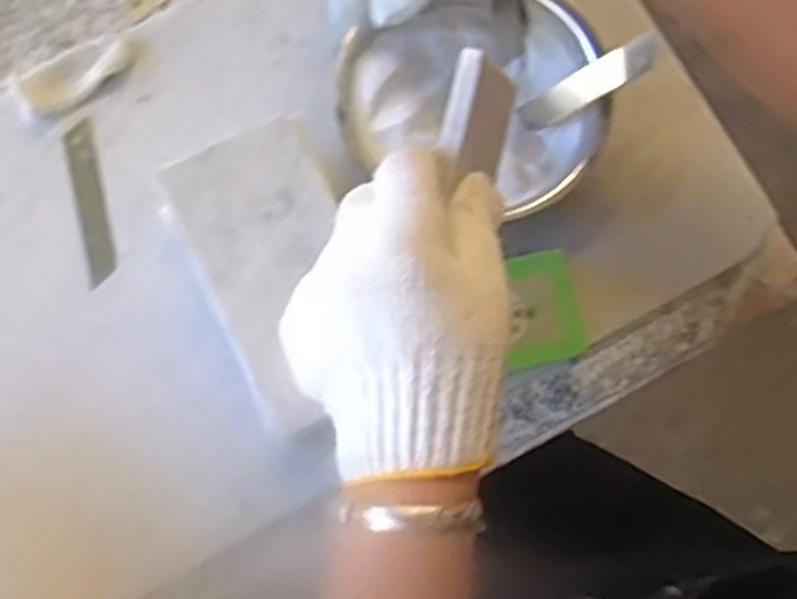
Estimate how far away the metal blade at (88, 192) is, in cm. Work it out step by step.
Edge pixels: (75, 122), (105, 279)
Real size ≈ 9.6 cm
Size in pixels = √((105 − 75)² + (279 − 122)²) = 160 px
Focal length ≈ 840 px
Distance = focal length × real size / size in pixels = 840 × 9.6 / 160 = 50.4 cm
